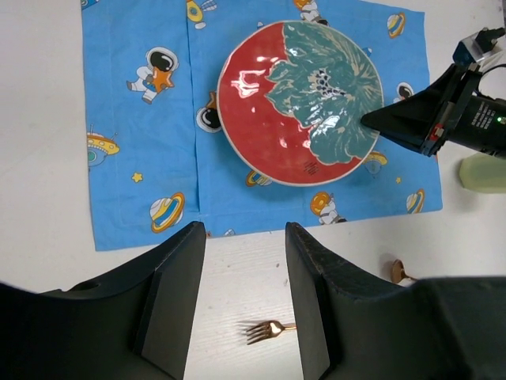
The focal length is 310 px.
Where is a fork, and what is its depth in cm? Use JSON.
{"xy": [269, 328], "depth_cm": 42.4}
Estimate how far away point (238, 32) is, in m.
0.43
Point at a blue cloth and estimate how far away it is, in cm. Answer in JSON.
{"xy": [155, 126], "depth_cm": 38.3}
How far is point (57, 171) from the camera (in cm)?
34.2
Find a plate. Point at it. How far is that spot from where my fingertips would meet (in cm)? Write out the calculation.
Where the fingertips would meet: pixel (243, 228), depth ≈ 14.9 cm
Plate: pixel (297, 86), depth ≈ 40.1 cm
Forward = object depth - fingertip depth = 40.1 - 14.9 = 25.2 cm
Right of the fingertips ≈ 6.1 cm
Down from the fingertips ≈ -15.6 cm
Distance = sqrt(forward^2 + right^2 + down^2) = sqrt(25.2^2 + 6.1^2 + (-15.6)^2) = 30.3 cm
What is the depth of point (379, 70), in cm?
51.8
